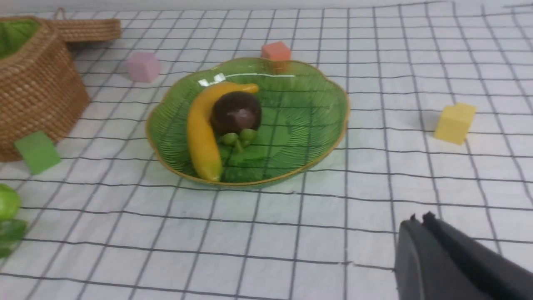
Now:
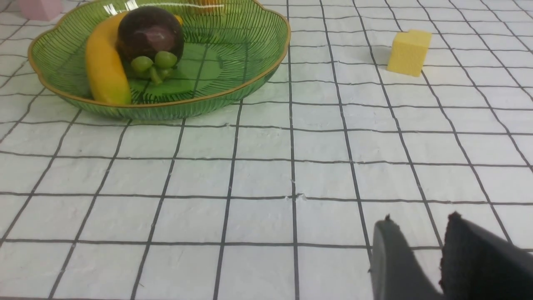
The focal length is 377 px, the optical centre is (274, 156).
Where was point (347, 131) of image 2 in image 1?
[393, 201]
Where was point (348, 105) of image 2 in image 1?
[396, 174]
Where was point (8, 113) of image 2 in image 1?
[129, 177]
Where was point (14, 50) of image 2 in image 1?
[126, 113]
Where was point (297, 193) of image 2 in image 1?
[348, 260]
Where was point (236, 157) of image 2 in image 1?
[301, 223]
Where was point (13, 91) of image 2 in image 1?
[132, 156]
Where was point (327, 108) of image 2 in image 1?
[377, 177]
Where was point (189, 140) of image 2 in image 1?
[264, 205]
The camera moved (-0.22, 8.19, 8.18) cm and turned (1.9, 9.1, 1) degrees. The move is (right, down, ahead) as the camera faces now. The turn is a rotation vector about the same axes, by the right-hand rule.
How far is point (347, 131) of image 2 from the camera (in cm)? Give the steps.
Same point in image 1: (393, 201)
Lens distortion: small
Corrected for the turn = (393, 201) rotated by (-1.9, -9.1, -1) degrees = (331, 210)
Disparity in y = 210 − 131 = 79 px
Pixels from centre = 210 − 156 = 54 px
Depth = (focal length × move down − pixels from centre × move ahead) ÷ disparity = (377 × 8.19 − 54 × 8.18) ÷ 79 = (3087.63 − 441.72) ÷ 79 = 2645.91 ÷ 79 = 33.5 cm
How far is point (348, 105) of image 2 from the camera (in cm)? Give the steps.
Same point in image 1: (396, 174)
Lens distortion: small
Corrected for the turn = (396, 174) rotated by (-1.9, -9.1, -1) degrees = (333, 184)
Disparity in y = 184 − 105 = 79 px
Pixels from centre = 184 − 156 = 28 px
Depth = (focal length × move down − pixels from centre × move ahead) ÷ disparity = (377 × 8.19 − 28 × 8.18) ÷ 79 = (3087.63 − 229.04) ÷ 79 = 2858.59 ÷ 79 = 36.2 cm
